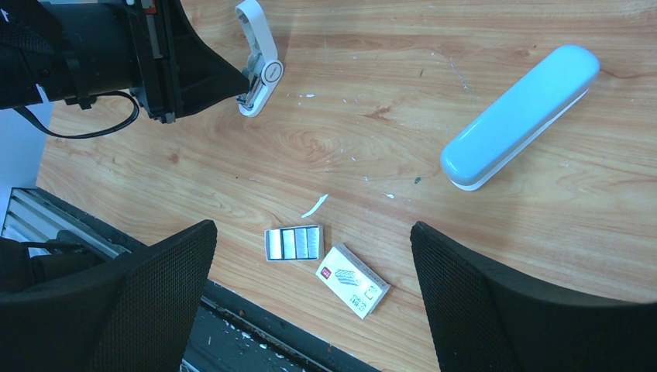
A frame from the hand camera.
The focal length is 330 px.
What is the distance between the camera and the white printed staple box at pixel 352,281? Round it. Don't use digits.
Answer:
ten inches
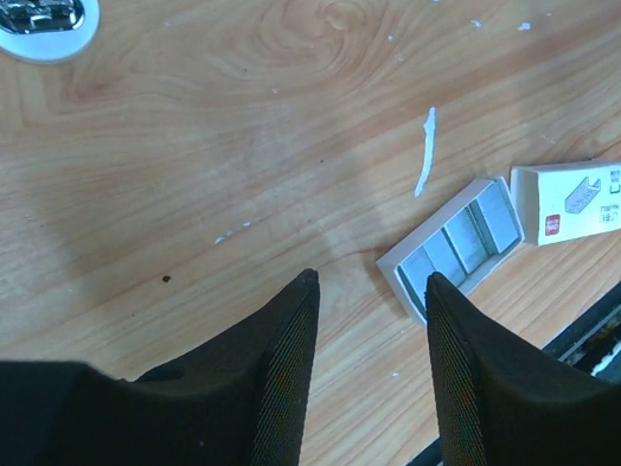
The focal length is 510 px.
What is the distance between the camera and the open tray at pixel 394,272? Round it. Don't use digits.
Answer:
seven inches
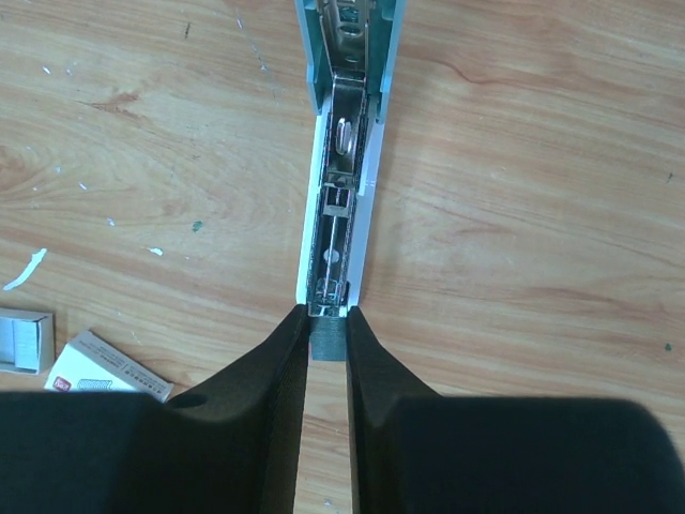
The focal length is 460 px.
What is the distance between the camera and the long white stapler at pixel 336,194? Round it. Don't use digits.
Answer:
seven inches
